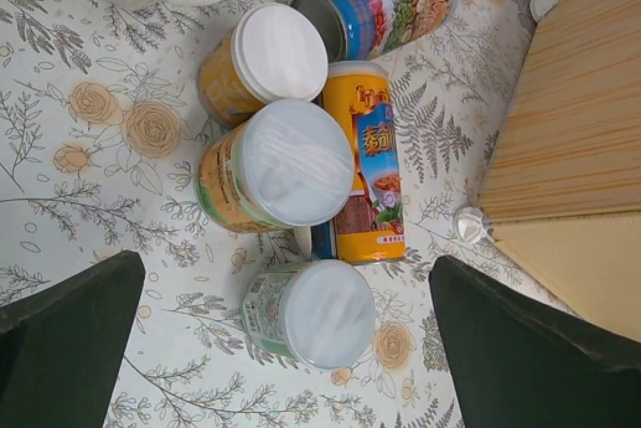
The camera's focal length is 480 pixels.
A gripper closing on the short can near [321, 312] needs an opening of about 60 mm.
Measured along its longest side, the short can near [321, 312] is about 91 mm.
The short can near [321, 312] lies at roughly 294 mm from the camera.
